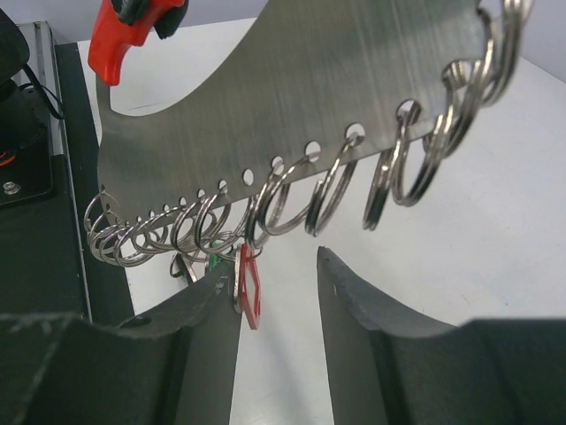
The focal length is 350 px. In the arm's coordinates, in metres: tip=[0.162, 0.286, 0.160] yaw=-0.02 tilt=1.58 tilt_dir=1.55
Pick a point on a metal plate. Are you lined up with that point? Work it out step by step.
Metal plate: pixel (319, 66)
Where the gripper would land if lowered straight down: (271, 362)
Offset right in the picture ≈ 0.003 m
Offset up in the picture ≈ -0.012 m, ignoring height (the point only appears above the landing spot because of the viewpoint)
Picture right, in the arm's axes = (cos(yaw), sin(yaw)) = (cos(-0.02), sin(-0.02)) = (1.000, -0.020)
Picture up, in the arm's axes = (-sin(yaw), cos(yaw)) = (0.020, 1.000)
Move = offset right * picture right + offset up * picture up = 0.003 * (1.000, -0.020) + (-0.012) * (0.020, 1.000) = (0.003, -0.012) m
New position = tip + move = (0.162, 0.286) + (0.003, -0.012) = (0.165, 0.274) m
Distance to move = sqrt(0.003^2 + (-0.012)^2) = 0.012 m
Lined up (within 0.02 m)? 0.012 < 0.02, so yes
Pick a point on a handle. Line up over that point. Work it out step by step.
Handle: pixel (112, 35)
Where the gripper would land if lowered straight down: (271, 362)
Offset right in the picture ≈ -0.062 m
Offset up in the picture ≈ 0.042 m
Picture right, in the arm's axes = (cos(yaw), sin(yaw)) = (cos(-0.02), sin(-0.02)) = (1.000, -0.020)
Picture up, in the arm's axes = (-sin(yaw), cos(yaw)) = (0.020, 1.000)
Move = offset right * picture right + offset up * picture up = -0.062 * (1.000, -0.020) + 0.042 * (0.020, 1.000) = (-0.061, 0.043) m
New position = tip + move = (0.162, 0.286) + (-0.061, 0.043) = (0.101, 0.329) m
Distance to move = sqrt((-0.061)^2 + 0.043^2) = 0.075 m
Lined up before the move (within 0.02 m)? 0.075 >= 0.02, so no
